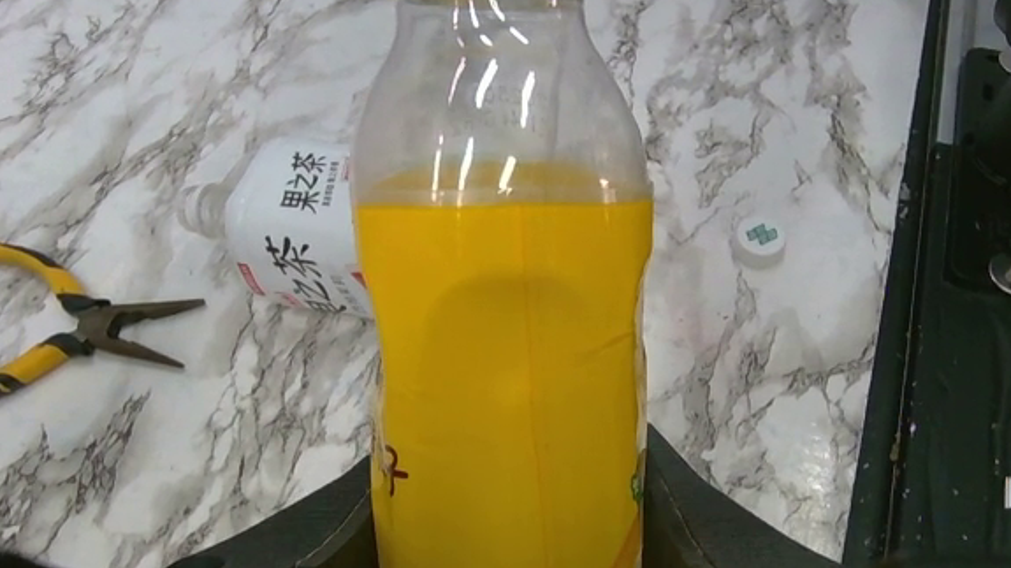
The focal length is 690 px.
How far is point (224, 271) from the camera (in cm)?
42.1
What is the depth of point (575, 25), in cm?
8.9
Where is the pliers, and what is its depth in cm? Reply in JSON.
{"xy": [101, 317], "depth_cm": 39.5}
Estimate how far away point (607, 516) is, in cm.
9.2
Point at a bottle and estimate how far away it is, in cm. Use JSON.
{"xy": [503, 203], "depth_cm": 7.9}
